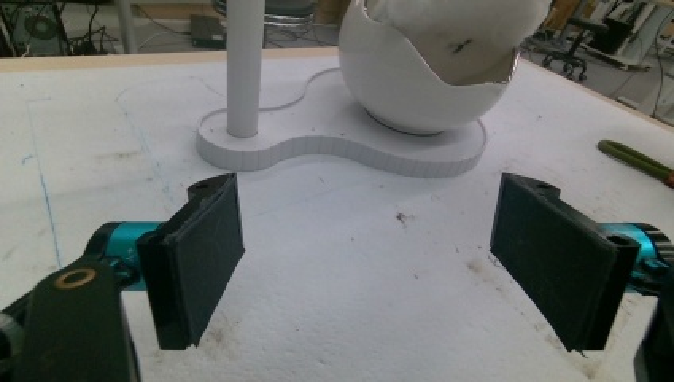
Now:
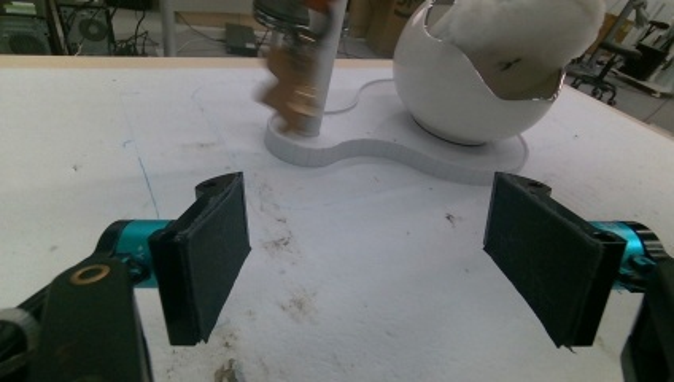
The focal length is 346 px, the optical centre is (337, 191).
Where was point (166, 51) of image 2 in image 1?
[126, 47]
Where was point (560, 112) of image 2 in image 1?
[523, 92]
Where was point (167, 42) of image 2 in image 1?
[126, 37]
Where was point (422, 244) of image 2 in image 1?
[367, 250]
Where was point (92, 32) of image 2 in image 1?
[40, 30]
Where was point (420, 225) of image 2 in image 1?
[367, 228]
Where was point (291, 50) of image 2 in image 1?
moved
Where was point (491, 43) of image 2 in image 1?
[435, 24]
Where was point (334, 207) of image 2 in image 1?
[270, 216]
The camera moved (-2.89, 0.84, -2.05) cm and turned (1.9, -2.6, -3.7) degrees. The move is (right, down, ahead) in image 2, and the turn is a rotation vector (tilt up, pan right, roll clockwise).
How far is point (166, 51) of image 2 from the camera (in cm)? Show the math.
In image 1: (126, 47)
Lens distortion: small
With the camera's turn undone = (126, 47) rotated by (-1.9, 2.6, 3.7) degrees = (158, 51)
Shift in x = 158 − 166 = -8 px, too small to triangulate
Estimated depth ≈ 160.9 cm
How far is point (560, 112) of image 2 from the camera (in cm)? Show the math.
In image 1: (523, 92)
Lens distortion: small
With the camera's turn undone = (523, 92) rotated by (-1.9, 2.6, 3.7) degrees = (548, 115)
Shift in x = 548 − 560 = -12 px
Pixels from centre = 548 − 337 = 211 px
Depth = (focal length × move right − pixels from centre × move ahead) / shift = (346 × (-2.89) − 211 × (-2.05)) / (-12) = (-999.94 − (-432.55)) / (-12) = -567.39 / (-12) = 47.3 cm
